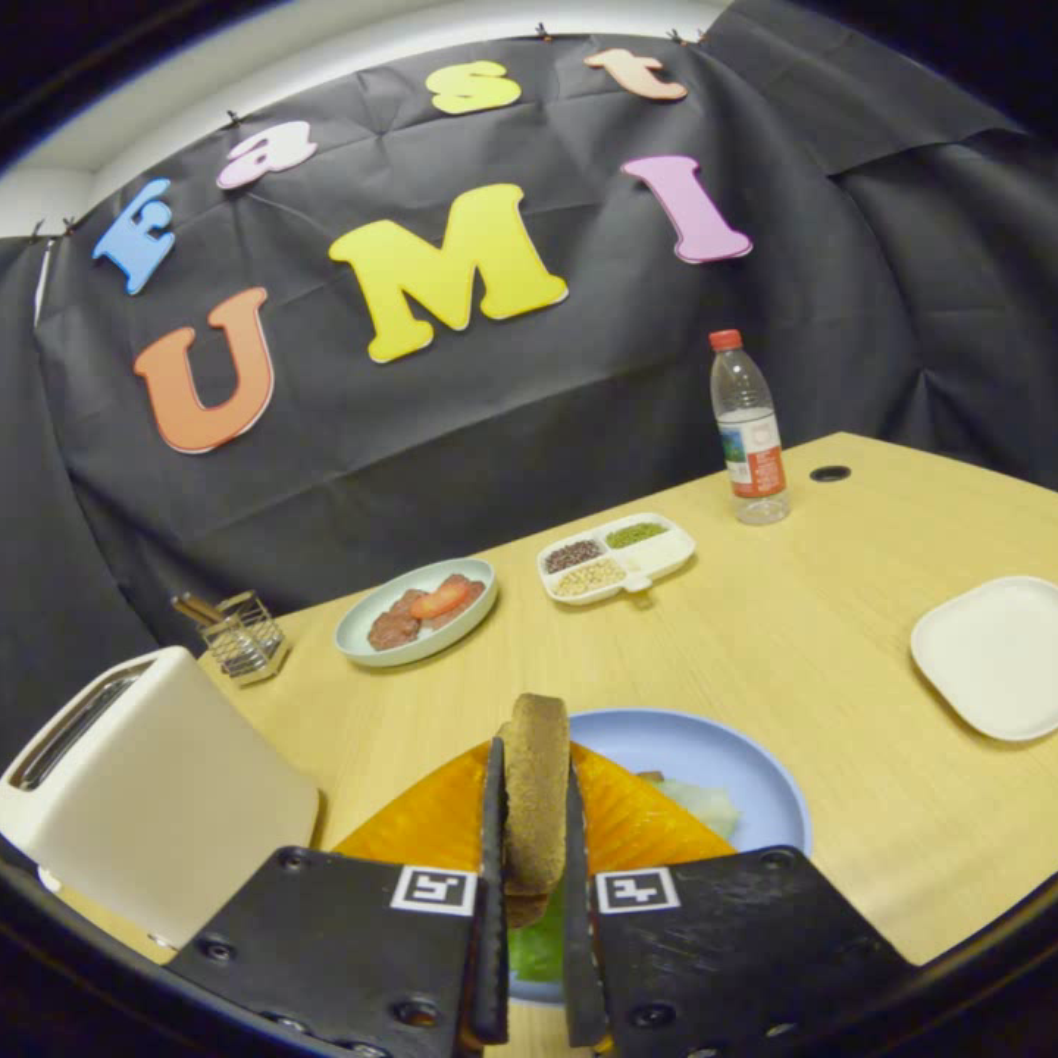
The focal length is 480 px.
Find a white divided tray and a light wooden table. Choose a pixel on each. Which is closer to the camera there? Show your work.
White divided tray: pixel (619, 559), depth ≈ 50.3 cm
Light wooden table: pixel (816, 645), depth ≈ 28.2 cm
Compare the depths: 28.2 < 50.3
Closer: light wooden table
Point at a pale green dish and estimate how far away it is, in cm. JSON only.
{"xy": [410, 625], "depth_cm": 49.9}
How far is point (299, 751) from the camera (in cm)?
33.3
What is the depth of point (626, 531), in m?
0.572
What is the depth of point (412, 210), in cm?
63.4
